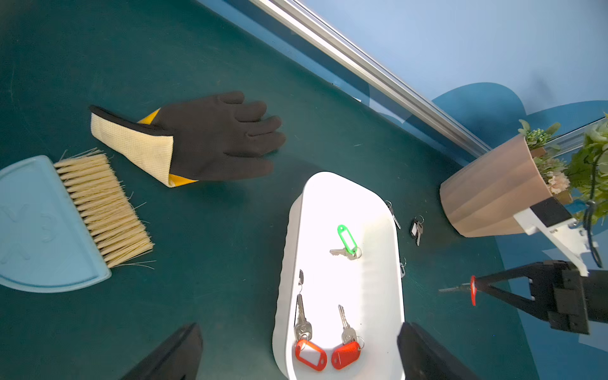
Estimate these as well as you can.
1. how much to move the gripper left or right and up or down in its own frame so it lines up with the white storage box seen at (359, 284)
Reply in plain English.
To line the gripper up with the white storage box seen at (359, 284) in its own frame, it should move 8.7 centimeters to the right and 15.4 centimeters down.
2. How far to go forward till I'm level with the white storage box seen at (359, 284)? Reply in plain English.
Along the tool axis, the white storage box seen at (359, 284) sits beyond the tool tip by 16.5 centimeters.
